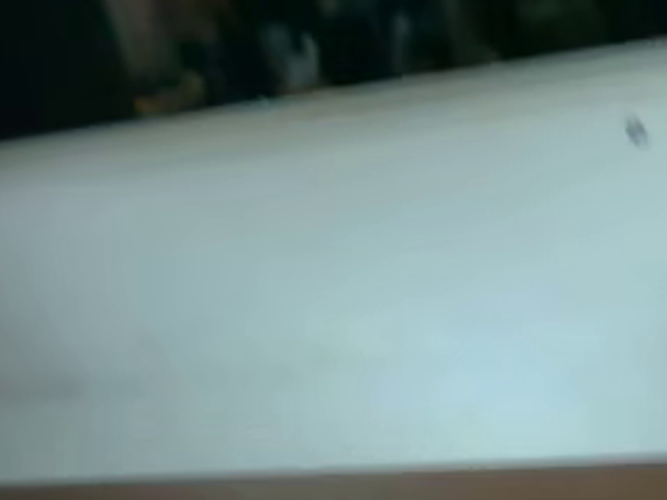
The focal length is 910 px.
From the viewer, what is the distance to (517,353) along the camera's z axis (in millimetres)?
853

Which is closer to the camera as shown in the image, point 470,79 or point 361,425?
point 470,79

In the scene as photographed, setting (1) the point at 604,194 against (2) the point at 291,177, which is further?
(2) the point at 291,177

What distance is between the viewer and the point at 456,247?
831mm

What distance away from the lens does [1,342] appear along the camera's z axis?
1.06 metres

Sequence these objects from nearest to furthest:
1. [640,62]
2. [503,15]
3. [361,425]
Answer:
[640,62], [503,15], [361,425]

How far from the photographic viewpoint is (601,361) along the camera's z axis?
2.715 ft

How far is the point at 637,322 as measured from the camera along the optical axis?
80.0 centimetres

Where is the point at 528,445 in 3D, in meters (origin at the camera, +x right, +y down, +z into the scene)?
(0.198, 0.197, 0.890)

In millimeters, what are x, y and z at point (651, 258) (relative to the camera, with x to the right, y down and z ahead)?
(283, 7, 772)

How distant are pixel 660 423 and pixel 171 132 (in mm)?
541

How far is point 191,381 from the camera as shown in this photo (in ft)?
3.27

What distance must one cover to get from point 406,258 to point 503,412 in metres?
0.18

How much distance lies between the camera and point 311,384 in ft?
3.11

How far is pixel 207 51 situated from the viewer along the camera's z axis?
2.899 ft

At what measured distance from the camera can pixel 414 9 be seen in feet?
2.63

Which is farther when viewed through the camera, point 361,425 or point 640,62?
point 361,425

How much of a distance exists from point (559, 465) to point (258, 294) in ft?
1.13

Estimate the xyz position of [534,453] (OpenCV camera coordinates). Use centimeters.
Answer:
(20.4, 20.6, 89.3)

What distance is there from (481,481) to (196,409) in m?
0.32

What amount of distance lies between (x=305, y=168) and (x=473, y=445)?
0.33m

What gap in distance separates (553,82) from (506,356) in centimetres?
26.8

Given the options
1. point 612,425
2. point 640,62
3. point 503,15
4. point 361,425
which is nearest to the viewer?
point 640,62
